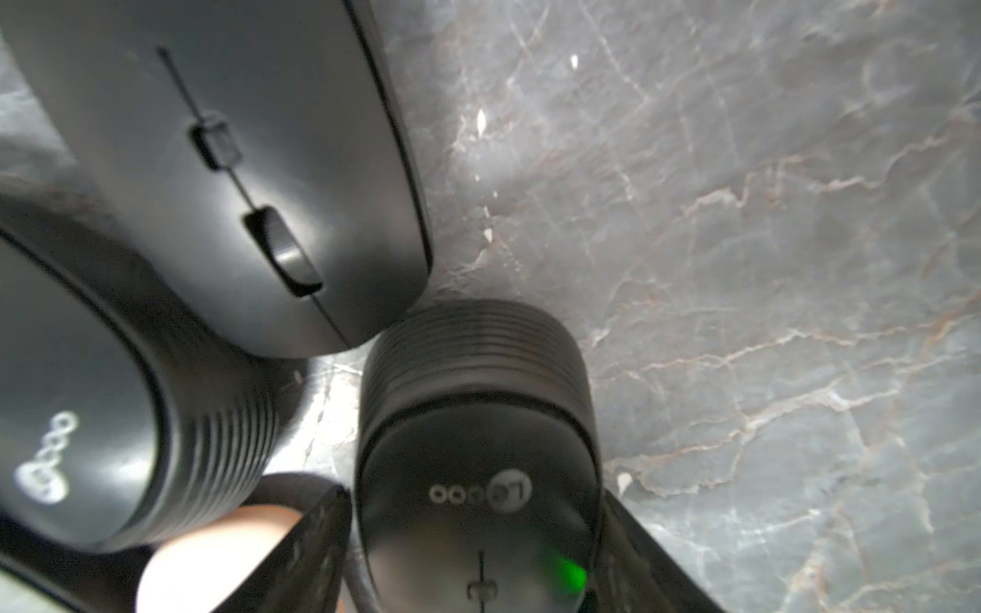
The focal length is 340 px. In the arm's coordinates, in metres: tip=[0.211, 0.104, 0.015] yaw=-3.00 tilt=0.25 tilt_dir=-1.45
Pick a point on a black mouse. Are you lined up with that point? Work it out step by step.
Black mouse: at (223, 111)
Where the gripper would land: (474, 479)
Error right in the image ≈ -0.039 m
Error up in the image ≈ 0.085 m
Image right, in the arm's axes = (cos(yaw), sin(yaw)) = (cos(-3.00), sin(-3.00)) = (-0.990, -0.141)
Image up, in the arm's axes = (-sin(yaw), cos(yaw)) = (0.141, -0.990)
Move = error right × image right + error up × image up = -0.039 × (-0.990, -0.141) + 0.085 × (0.141, -0.990) = (0.051, -0.079) m
Goal = tip + move = (0.211, 0.104) + (0.051, -0.079) = (0.262, 0.025) m
Distance to move = √(0.051² + (-0.079)²) = 0.094 m
Lined up (within 0.02 m)? 0.094 ≥ 0.02, so no
